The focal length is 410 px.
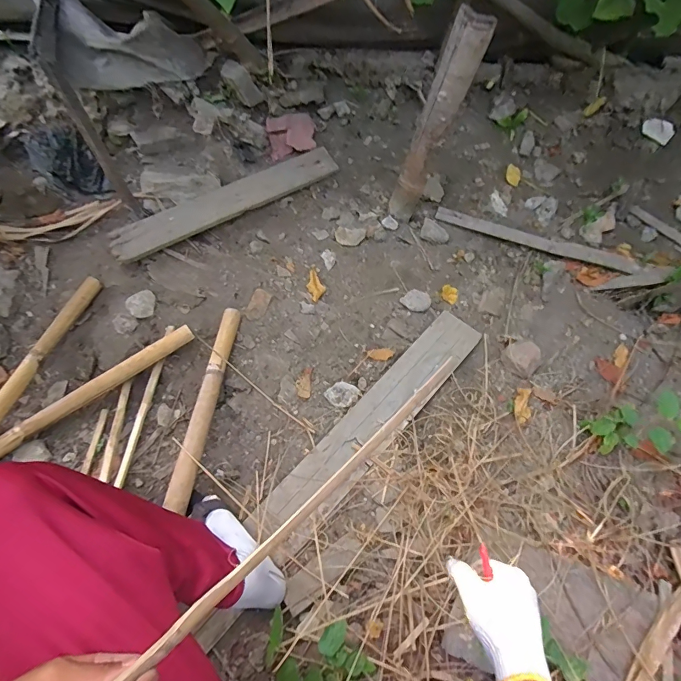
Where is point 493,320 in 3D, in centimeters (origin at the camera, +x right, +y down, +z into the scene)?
(35.8, -4.4, 95.6)

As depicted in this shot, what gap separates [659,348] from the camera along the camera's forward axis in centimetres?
93.8

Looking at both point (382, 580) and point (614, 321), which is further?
point (614, 321)

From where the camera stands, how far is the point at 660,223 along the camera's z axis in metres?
1.040

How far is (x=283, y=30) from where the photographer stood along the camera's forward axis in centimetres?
102.4

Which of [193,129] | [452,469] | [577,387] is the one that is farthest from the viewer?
[193,129]

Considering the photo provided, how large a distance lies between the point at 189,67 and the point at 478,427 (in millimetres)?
1144

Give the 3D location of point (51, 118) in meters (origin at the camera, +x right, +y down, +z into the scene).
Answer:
(-0.743, -0.567, 1.082)

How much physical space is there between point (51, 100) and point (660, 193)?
1.591 meters

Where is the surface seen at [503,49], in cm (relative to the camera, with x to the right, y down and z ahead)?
(45.2, -80.2, 117.3)

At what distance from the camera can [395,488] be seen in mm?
759

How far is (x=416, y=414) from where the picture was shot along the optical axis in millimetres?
854

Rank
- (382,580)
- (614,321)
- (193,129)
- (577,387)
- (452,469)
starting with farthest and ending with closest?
(193,129)
(614,321)
(577,387)
(452,469)
(382,580)

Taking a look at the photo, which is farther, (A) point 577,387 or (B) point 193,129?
(B) point 193,129

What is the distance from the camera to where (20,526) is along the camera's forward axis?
41.8 cm

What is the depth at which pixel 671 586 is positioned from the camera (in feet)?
2.183

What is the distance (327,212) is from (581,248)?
0.634 m

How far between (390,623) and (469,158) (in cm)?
112.3

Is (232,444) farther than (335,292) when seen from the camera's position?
No

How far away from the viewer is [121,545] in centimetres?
46.0

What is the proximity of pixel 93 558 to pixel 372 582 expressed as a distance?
18.34 inches

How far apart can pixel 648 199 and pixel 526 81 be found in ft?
1.539

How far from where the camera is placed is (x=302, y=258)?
3.340 ft
